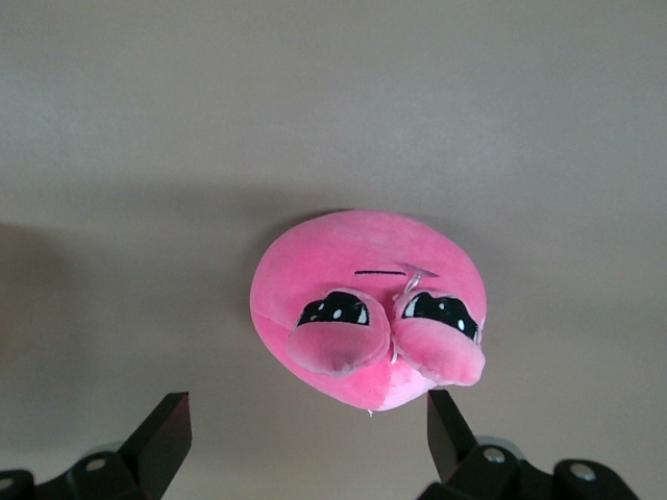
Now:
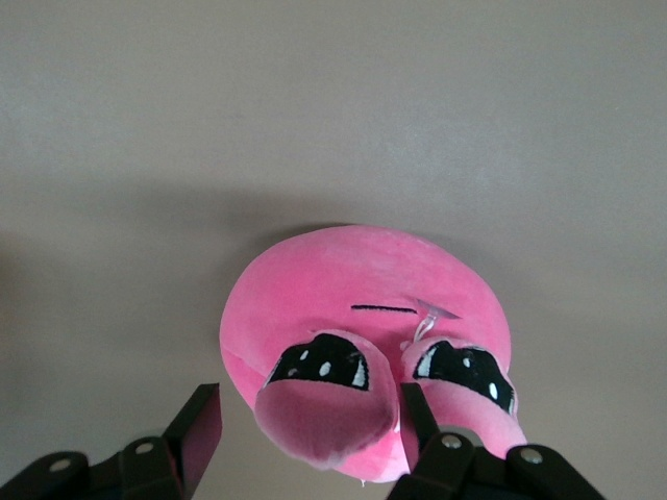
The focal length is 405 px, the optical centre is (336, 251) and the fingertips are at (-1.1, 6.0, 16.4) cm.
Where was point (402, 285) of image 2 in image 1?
[394, 255]
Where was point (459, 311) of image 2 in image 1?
[439, 273]
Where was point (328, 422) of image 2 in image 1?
[342, 346]
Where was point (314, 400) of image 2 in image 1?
[331, 333]
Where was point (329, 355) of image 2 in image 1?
[340, 305]
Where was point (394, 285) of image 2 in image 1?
[387, 255]
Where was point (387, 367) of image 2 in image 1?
[382, 311]
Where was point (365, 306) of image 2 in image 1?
[365, 271]
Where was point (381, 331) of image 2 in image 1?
[378, 289]
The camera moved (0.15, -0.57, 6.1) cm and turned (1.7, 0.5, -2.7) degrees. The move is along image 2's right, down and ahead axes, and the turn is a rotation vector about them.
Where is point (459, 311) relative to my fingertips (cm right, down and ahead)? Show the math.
In image 1: (439, 273)
Lens distortion: small
Corrected for the turn = (439, 273) rotated by (-1.7, -0.5, 2.7) degrees = (434, 290)
Disparity in x = 434 − 459 = -25 px
Pixels from centre = 434 − 336 = 98 px
Depth = (focal length × move right − pixels from centre × move ahead) ÷ disparity = (405 × 0.15 − 98 × 6.1) ÷ (-25) = (60.75 − 597.8) ÷ (-25) = -537.05 ÷ (-25) = 21.5 cm
Right of the camera = (x − centre x) × depth ÷ focal length = (459 − 336) × 21.5 ÷ 405 = 6.5 cm
Down from the camera = (y − centre y) × depth ÷ focal length = (311 − 251) × 21.5 ÷ 405 = 3.2 cm
Offset = (right, down, depth) − fingertips = (6.5, 3.2, 21.5) − (-1.1, 6.0, 16.4) = (7.6, -2.8, 5.1) cm
If I closed now, would that point be between the fingertips? no
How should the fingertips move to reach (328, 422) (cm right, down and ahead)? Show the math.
In image 1: (342, 346)
Lens distortion: small
Corrected for the turn = (342, 346) rotated by (-1.7, -0.5, 2.7) degrees = (334, 359)
Disparity in y = 359 − 422 = -63 px
Pixels from centre = 359 − 251 = 108 px
Depth = (focal length × move down − pixels from centre × move ahead) ÷ disparity = (405 × (-0.57) − 108 × 6.1) ÷ (-63) = (-230.85 − 658.8) ÷ (-63) = -889.65 ÷ (-63) = 14.1 cm
Right of the camera = (x − centre x) × depth ÷ focal length = (328 − 336) × 14.1 ÷ 405 = -0.3 cm
Down from the camera = (y − centre y) × depth ÷ focal length = (422 − 251) × 14.1 ÷ 405 = 6.0 cm
Offset = (right, down, depth) − fingertips = (-0.3, 6.0, 14.1) − (-1.1, 6.0, 16.4) = (0.8, 0.0, -2.3) cm
If I closed now, would that point be between the fingertips? yes
